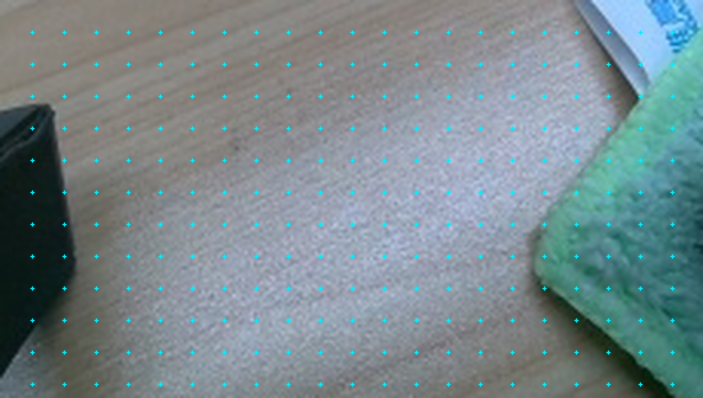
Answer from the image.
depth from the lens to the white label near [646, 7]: 11 centimeters.
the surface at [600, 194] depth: 9 centimeters.
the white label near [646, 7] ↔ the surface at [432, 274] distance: 6 centimeters.
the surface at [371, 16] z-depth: 11 centimeters.
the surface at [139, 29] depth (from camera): 11 centimeters.
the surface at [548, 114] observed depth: 11 centimeters.
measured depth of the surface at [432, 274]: 10 centimeters.
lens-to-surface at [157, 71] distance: 11 centimeters.
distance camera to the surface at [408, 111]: 11 centimeters.
